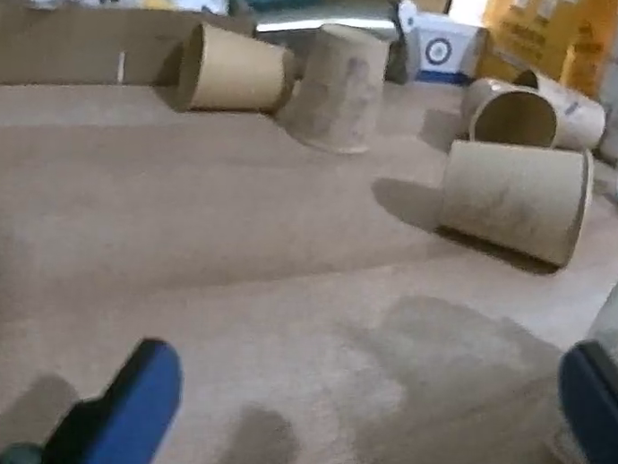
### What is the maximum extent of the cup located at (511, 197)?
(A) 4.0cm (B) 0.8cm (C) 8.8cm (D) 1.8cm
C

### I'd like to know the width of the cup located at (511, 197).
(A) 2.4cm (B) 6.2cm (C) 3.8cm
B

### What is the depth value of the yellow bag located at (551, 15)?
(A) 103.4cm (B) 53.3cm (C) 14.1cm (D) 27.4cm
B

